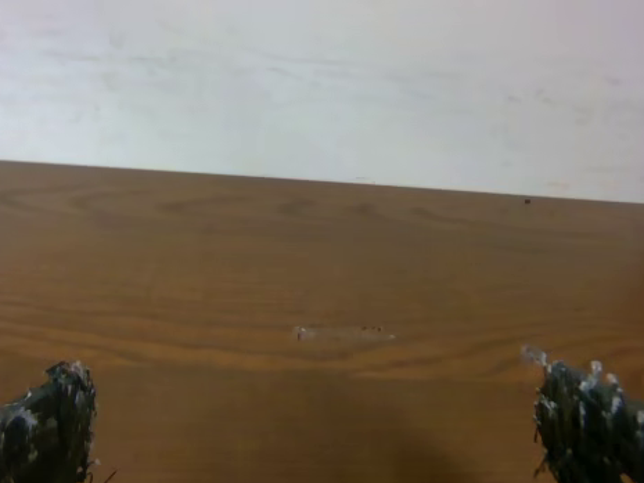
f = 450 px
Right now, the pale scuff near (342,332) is 27.1 cm from the gripper tips.
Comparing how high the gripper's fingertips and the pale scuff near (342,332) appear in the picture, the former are lower.
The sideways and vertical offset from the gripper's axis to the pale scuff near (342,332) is 2.9 cm to the right and 14.2 cm down.
